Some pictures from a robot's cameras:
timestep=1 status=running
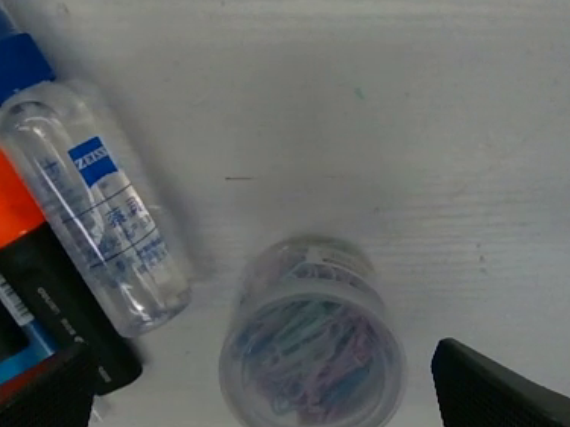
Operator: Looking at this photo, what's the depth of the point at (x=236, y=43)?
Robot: 0.208 metres
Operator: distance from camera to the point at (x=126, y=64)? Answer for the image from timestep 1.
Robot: 0.211 metres
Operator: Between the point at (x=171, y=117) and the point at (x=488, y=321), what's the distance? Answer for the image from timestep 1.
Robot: 0.144 metres
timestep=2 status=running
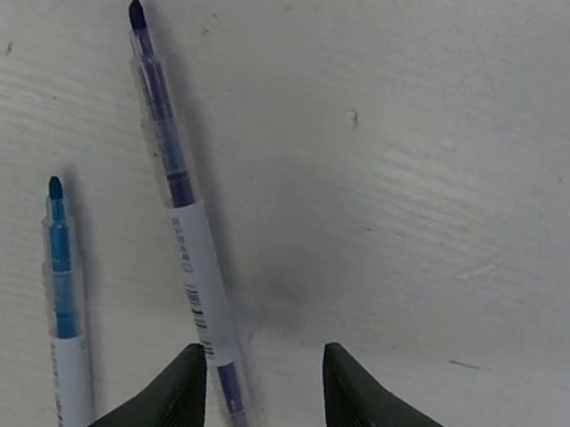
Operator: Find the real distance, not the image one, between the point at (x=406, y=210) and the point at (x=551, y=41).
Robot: 0.049 metres
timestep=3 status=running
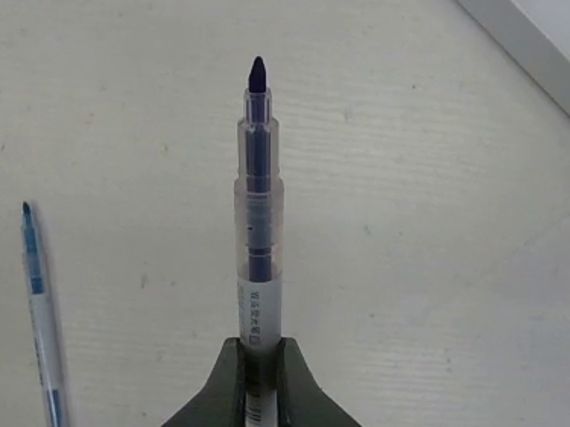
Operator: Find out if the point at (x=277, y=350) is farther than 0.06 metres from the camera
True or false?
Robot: true
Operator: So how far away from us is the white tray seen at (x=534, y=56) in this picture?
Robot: 0.272 metres
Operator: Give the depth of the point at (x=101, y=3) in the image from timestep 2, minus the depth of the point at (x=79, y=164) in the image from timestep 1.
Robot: -0.066 metres
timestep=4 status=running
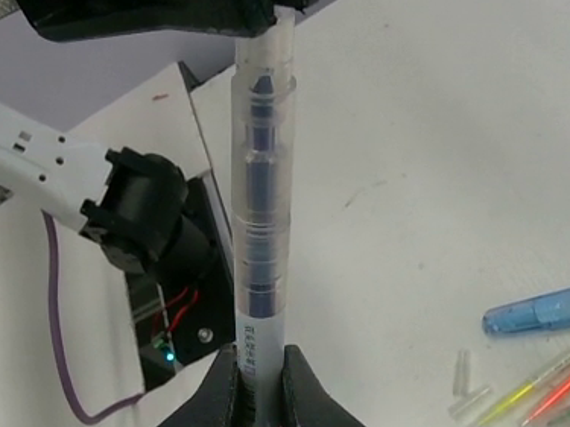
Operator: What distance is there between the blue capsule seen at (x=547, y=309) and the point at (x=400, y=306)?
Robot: 0.110 metres
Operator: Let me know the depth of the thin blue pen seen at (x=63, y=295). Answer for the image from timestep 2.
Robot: 0.155 metres
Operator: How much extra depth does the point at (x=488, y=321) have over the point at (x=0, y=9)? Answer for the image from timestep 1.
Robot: 0.040 metres
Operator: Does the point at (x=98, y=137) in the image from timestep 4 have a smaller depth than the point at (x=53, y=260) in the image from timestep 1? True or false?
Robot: false
